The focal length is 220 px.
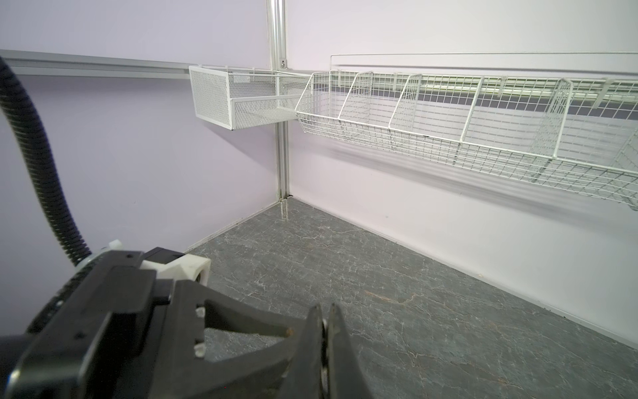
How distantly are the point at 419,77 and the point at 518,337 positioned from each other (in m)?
0.498

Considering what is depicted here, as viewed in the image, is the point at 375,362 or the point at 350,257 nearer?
the point at 375,362

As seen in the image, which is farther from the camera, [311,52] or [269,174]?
[269,174]

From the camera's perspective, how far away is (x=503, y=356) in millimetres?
371

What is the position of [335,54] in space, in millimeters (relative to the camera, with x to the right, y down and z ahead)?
(32, -332, 578)

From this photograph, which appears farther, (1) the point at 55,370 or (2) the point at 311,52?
(2) the point at 311,52

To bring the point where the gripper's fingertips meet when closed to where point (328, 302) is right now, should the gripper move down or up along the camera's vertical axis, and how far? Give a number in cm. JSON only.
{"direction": "down", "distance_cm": 15.6}

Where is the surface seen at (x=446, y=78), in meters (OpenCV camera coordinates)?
(0.246, -0.211, 0.444)

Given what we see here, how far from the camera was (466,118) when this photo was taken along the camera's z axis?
0.463 meters

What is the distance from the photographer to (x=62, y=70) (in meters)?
0.348

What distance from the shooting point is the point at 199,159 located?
57.7 cm

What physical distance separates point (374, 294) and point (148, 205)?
1.745ft

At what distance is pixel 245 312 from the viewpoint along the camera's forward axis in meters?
0.137

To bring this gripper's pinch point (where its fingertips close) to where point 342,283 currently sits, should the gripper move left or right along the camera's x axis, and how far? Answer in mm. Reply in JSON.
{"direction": "right", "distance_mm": 45}

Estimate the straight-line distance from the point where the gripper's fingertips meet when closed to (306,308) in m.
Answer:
0.376

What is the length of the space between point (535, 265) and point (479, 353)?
0.241m

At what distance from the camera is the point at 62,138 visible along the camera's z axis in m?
0.380

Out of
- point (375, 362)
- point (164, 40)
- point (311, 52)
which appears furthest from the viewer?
point (311, 52)

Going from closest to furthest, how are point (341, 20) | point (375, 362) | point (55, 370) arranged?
point (55, 370) → point (375, 362) → point (341, 20)

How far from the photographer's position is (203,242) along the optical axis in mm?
620

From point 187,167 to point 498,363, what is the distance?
0.725m

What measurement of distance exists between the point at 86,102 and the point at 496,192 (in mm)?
808

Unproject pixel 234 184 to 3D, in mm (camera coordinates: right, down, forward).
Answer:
(-269, -22, 681)

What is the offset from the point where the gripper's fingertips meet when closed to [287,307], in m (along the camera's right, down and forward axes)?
(-0.067, 0.159, 0.339)

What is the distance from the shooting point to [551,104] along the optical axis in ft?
1.213

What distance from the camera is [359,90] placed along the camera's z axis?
561 mm

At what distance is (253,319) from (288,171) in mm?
714
